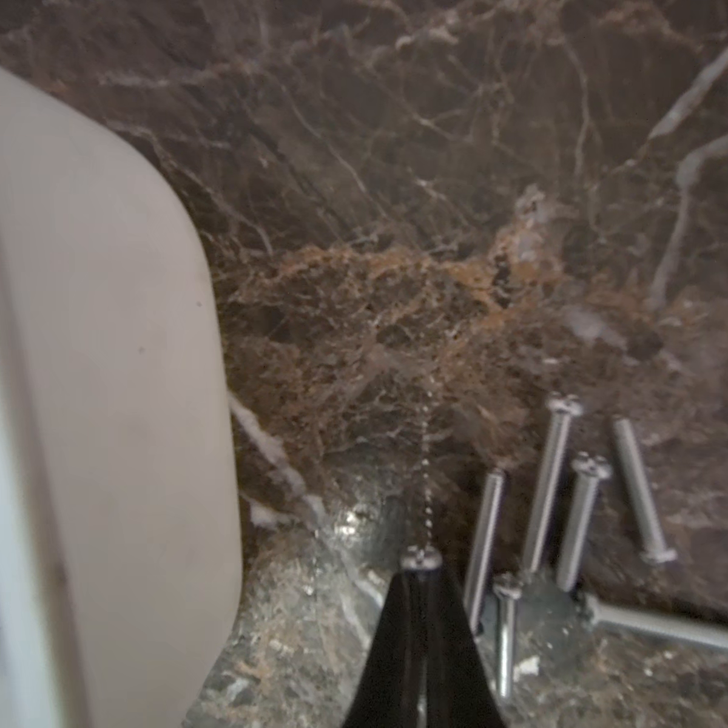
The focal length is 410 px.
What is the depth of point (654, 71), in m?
0.088
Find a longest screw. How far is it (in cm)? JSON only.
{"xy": [566, 407], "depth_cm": 9.4}
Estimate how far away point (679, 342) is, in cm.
9.5
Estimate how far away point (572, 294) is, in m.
0.097
